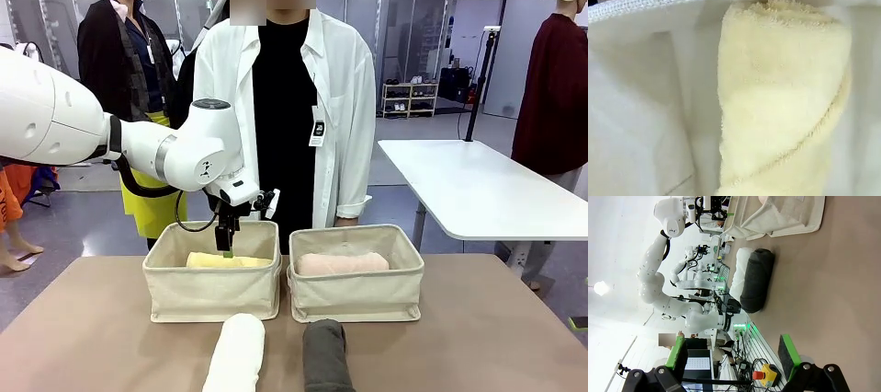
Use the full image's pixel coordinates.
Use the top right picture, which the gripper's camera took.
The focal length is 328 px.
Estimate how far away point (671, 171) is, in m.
0.24
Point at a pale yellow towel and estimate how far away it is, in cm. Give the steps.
Location: (775, 148)
Edges: (719, 146), (830, 156)
Size in pixels = √((830 - 719)² + (156 - 146)²) = 111 px
Actual size ≈ 6.7 cm
Depth = focal length · actual size / size in pixels = 328 · 6.7 / 111 = 19.8 cm
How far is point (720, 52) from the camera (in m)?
0.18
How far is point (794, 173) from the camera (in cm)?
18.9
